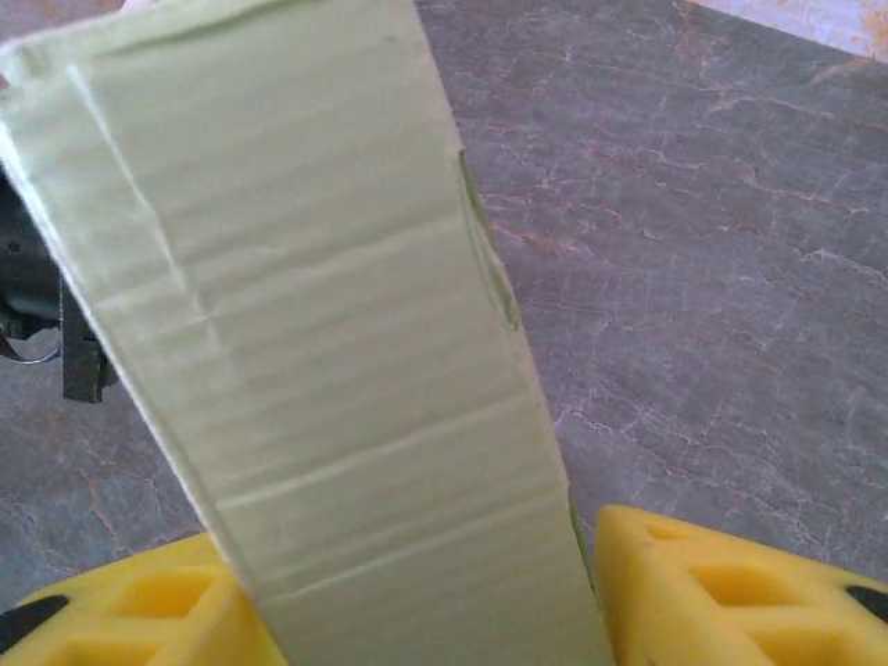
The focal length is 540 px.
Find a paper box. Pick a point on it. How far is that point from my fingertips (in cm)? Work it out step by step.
Where the fingertips would meet: at (451, 532), depth ≈ 9.3 cm
Paper box: at (239, 169), depth ≈ 5.3 cm
Forward = object depth - fingertip depth = 5.3 - 9.3 = -4.0 cm
Right of the fingertips ≈ -2.1 cm
Down from the fingertips ≈ -5.1 cm
Total distance = √(forward² + right² + down²) = √((-4.0)² + (-2.1)² + (-5.1)²) = 6.8 cm
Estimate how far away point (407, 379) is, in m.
0.061
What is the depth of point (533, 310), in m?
0.340
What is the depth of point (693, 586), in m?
0.065
